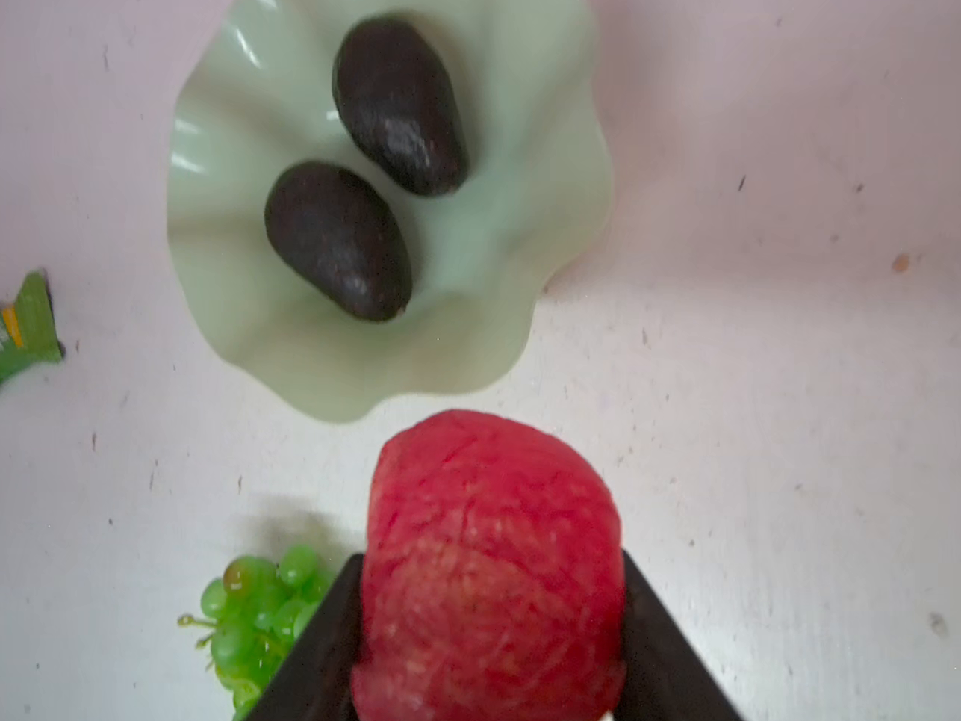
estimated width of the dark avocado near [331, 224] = 5.3 cm.
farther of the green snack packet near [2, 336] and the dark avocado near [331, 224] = The green snack packet.
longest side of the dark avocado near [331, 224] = 8.4 cm.
